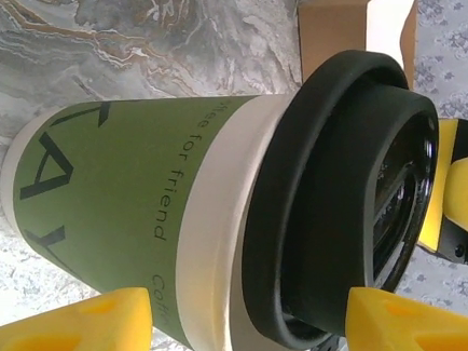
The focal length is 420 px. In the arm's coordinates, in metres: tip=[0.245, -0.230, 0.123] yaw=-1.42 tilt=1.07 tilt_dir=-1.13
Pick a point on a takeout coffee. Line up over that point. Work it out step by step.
Takeout coffee: pixel (141, 205)
Where the gripper would land: (235, 307)
Error right in the picture ≈ 0.001 m
Error up in the picture ≈ 0.019 m
Picture right, in the arm's axes = (cos(yaw), sin(yaw)) = (cos(-1.42), sin(-1.42)) = (0.150, -0.989)
Picture up, in the arm's axes = (-sin(yaw), cos(yaw)) = (0.989, 0.150)
Move = error right × picture right + error up × picture up = 0.001 × (0.150, -0.989) + 0.019 × (0.989, 0.150) = (0.019, 0.002) m
Goal = tip + move = (0.245, -0.230) + (0.019, 0.002) = (0.264, -0.228) m
Length of the move = √(0.019² + 0.002²) = 0.019 m
Already lined up (within 0.02 m)? 0.019 < 0.02, so yes
